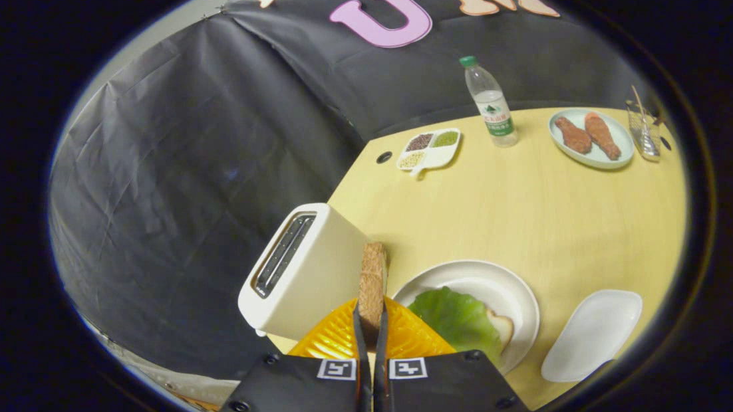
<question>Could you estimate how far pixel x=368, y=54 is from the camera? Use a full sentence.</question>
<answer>In camera coordinates, pixel x=368, y=54 has a depth of 54.7 cm.</answer>
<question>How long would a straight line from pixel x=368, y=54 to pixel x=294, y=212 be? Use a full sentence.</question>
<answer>Pixel x=368, y=54 and pixel x=294, y=212 sit about 63.9 cm from each other.</answer>
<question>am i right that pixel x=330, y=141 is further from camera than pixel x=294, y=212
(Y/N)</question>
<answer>Y</answer>
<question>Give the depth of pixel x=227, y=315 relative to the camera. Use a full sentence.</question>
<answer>Measured from the camera, pixel x=227, y=315 is 65.0 cm away.</answer>
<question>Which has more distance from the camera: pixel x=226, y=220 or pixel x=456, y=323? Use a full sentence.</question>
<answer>Of the two, pixel x=456, y=323 and pixel x=226, y=220, the farther is pixel x=226, y=220.</answer>
